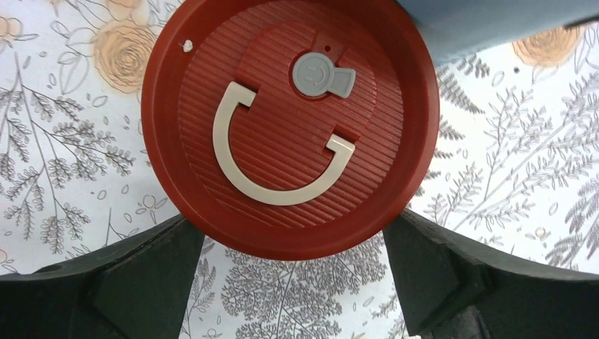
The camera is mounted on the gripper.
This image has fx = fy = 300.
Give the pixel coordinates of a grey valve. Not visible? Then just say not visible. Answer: (x=322, y=74)
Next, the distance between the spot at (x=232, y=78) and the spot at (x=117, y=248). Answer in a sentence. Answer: Between the spot at (x=232, y=78) and the spot at (x=117, y=248), the distance is 0.068 m.
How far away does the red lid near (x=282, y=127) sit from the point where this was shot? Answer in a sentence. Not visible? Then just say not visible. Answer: The red lid near (x=282, y=127) has a depth from the camera of 0.112 m.
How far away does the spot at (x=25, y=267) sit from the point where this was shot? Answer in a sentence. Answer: The spot at (x=25, y=267) sits 0.194 m from the camera.
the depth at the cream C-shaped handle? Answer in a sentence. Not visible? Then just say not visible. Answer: The cream C-shaped handle sits 0.113 m from the camera.
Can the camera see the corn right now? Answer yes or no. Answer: no
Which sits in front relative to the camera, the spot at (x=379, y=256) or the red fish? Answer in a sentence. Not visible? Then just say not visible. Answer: not visible
